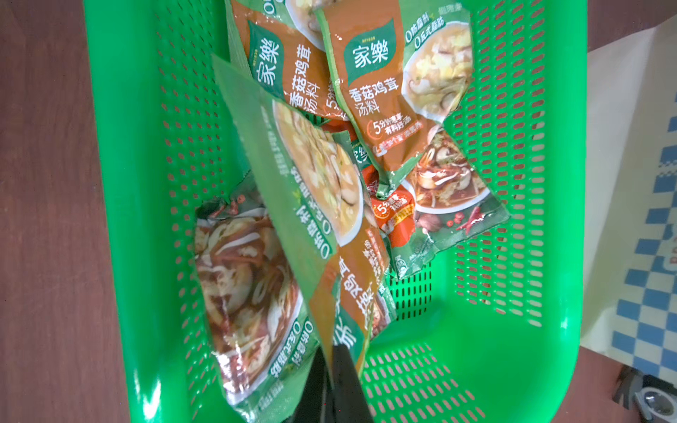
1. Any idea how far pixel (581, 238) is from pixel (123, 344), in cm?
Around 26.3 cm.
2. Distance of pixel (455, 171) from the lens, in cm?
I'd estimate 20.4 cm.
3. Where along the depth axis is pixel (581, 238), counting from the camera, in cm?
Around 16.2 cm.
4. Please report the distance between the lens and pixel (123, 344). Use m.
Estimated at 0.092 m.
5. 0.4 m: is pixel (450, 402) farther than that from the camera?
No
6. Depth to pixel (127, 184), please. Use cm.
Maybe 9.1 cm.
